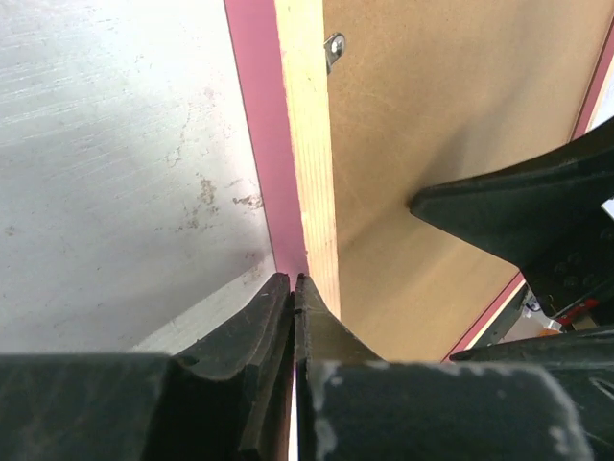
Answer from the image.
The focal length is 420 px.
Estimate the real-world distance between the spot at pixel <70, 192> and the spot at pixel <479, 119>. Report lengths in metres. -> About 0.202 metres apart.
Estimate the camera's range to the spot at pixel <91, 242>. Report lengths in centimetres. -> Its depth is about 10.8 centimetres.
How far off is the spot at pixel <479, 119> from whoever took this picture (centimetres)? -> About 22.4 centimetres from the camera.
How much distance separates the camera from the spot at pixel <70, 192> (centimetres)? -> Looks like 9.9 centimetres.
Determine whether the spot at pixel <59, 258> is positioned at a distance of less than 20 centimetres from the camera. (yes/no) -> Yes.
